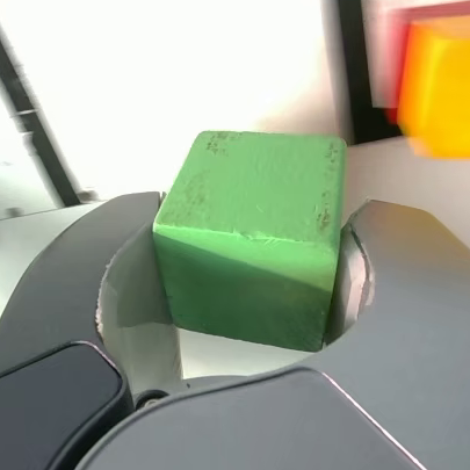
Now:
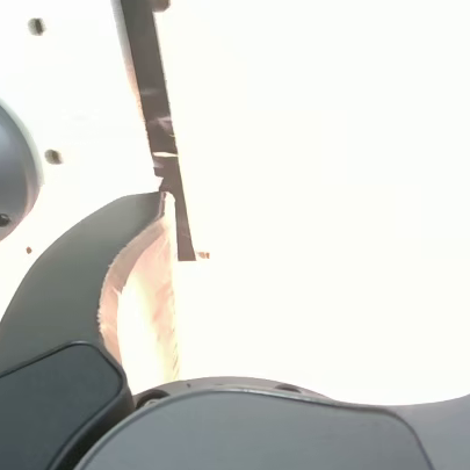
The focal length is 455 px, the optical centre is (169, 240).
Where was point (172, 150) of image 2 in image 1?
[30, 107]
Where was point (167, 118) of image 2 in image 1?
[17, 81]
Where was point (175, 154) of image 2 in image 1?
[33, 110]
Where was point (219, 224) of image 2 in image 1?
[88, 167]
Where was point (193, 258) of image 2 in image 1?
[77, 201]
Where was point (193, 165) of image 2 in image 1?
[50, 117]
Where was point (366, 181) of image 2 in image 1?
[191, 107]
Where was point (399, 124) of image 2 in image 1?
[200, 50]
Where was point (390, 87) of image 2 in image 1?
[180, 18]
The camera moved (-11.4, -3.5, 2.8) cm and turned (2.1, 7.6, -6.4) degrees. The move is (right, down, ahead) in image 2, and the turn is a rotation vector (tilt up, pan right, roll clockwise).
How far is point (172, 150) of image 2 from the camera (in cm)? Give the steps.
Match in image 1: (30, 107)
Lens distortion: small
Corrected for the turn = (30, 107) rotated by (-2.1, -7.6, 6.4) degrees = (-21, 100)
Parallax in x = -21 - 172 = -193 px
Pixels from centre = -21 - 169 = -190 px
Depth = (focal length * move right - pixels from centre * move ahead) / parallax = (455 * (-11.4) - (-190) * 2.8) / (-193) = (-5187 - (-532)) / (-193) = -4655 / (-193) = 24.1 cm
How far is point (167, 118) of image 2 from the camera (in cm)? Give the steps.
Match in image 1: (17, 81)
Lens distortion: small
Corrected for the turn = (17, 81) rotated by (-2.1, -7.6, 6.4) degrees = (-32, 72)
Parallax in x = -32 - 167 = -199 px
Pixels from centre = -32 - 169 = -201 px
Depth = (focal length * move right - pixels from centre * move ahead) / parallax = (455 * (-11.4) - (-201) * 2.8) / (-199) = (-5187 - (-562.8)) / (-199) = -4624.2 / (-199) = 23.2 cm
